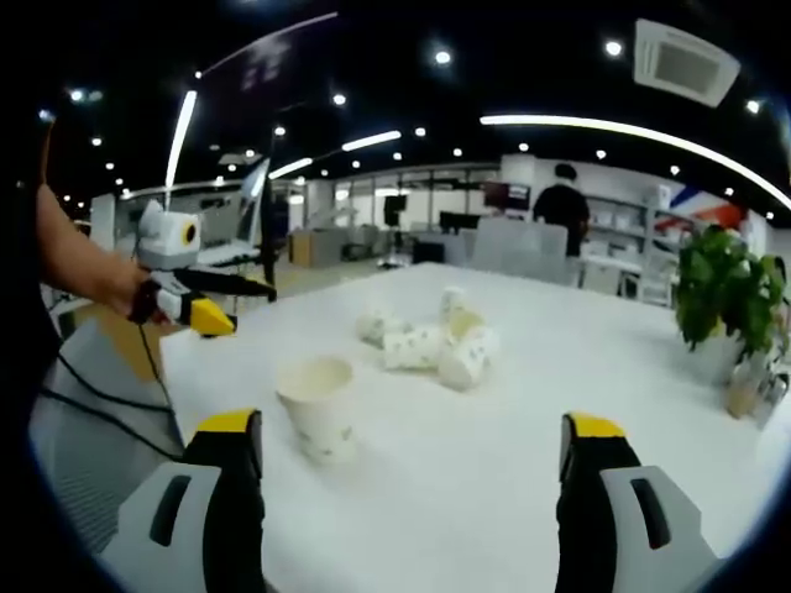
Let's figure out how wide the white paper cup at (415, 349) is. [meters] A rough figure will do.
=> 0.06
I'd like the real length of the white paper cup at (415, 349), please. [meters] A rough figure will do.
=> 0.09
Need depth of the white paper cup at (415, 349) from the camera. [meters] A rough figure will do.
=> 0.37
